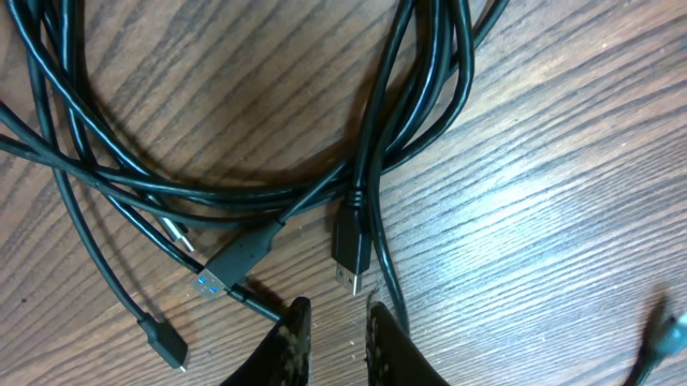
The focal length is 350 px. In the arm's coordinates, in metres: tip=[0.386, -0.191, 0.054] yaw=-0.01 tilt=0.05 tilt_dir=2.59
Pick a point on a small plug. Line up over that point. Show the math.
Small plug: pixel (165, 341)
Where the gripper would land: (347, 232)
Offset right in the picture ≈ -0.091 m
Offset up in the picture ≈ -0.072 m
Picture right, in the arm's axes = (cos(yaw), sin(yaw)) = (cos(-0.01), sin(-0.01)) = (1.000, -0.010)
Picture up, in the arm's axes = (-sin(yaw), cos(yaw)) = (0.010, 1.000)
Move = offset right · picture right + offset up · picture up = -0.091 · (1.000, -0.010) + (-0.072) · (0.010, 1.000) = (-0.092, -0.071) m
New position = tip + move = (0.386, -0.191) + (-0.092, -0.071) = (0.294, -0.262) m
Distance to move = √((-0.092)² + (-0.071)²) = 0.116 m
Already lined up (within 0.02 m)? 0.116 ≥ 0.02, so no
